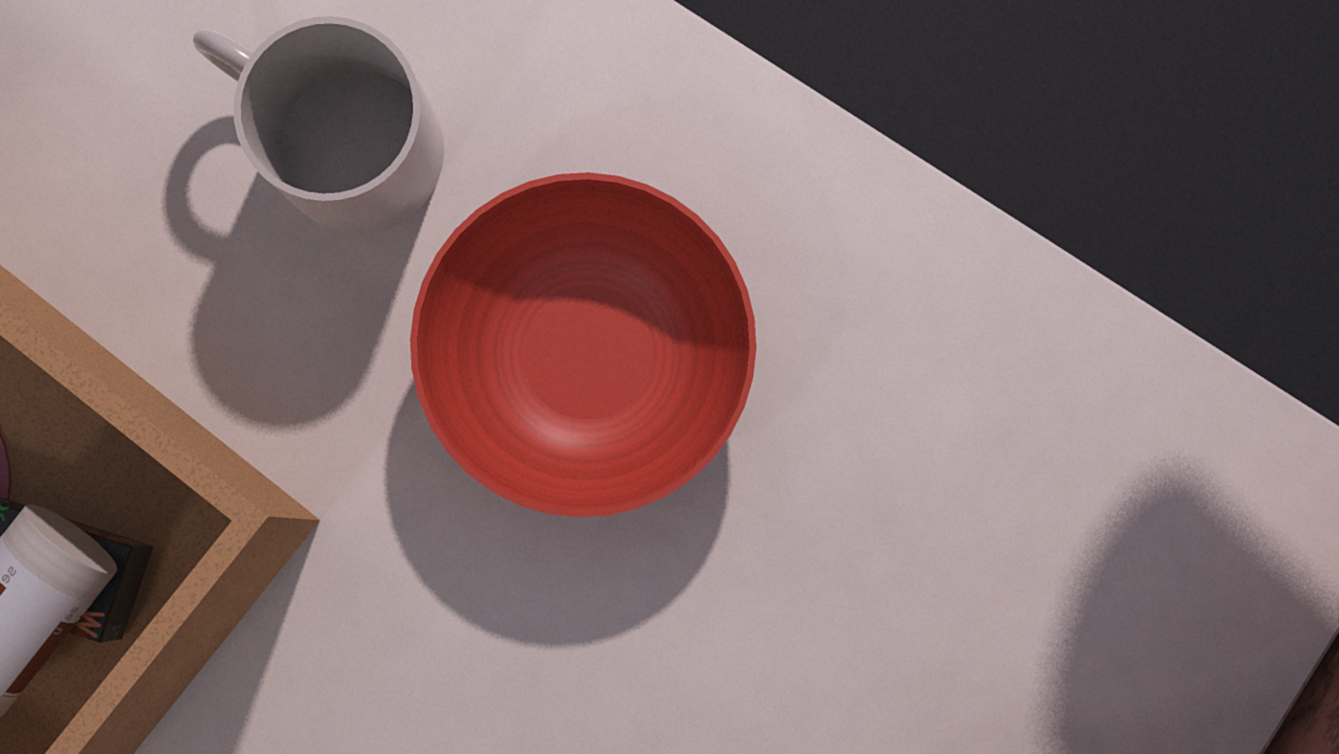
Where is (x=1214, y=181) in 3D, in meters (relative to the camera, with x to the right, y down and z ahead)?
(0.499, -0.179, 1.866)

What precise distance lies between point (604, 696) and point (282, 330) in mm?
223

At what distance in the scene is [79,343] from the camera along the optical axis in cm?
87.7

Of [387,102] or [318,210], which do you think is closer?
[318,210]

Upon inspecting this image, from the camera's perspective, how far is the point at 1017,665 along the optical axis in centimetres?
92.0

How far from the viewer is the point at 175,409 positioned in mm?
913

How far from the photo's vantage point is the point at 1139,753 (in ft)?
3.01

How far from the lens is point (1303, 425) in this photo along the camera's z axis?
3.048 feet

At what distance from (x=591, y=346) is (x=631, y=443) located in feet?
0.16

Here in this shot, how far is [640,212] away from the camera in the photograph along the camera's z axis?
90.5 cm

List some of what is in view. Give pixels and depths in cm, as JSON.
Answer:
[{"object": "bowl", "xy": [582, 344], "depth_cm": 92.8}]

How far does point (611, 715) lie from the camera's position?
3.014ft

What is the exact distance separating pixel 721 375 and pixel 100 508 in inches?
11.35

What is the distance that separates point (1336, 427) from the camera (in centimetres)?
93.0

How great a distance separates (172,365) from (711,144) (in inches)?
10.52

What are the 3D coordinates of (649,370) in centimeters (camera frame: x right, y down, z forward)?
(-0.9, -0.3, 92.7)

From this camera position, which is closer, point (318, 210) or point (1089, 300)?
point (318, 210)
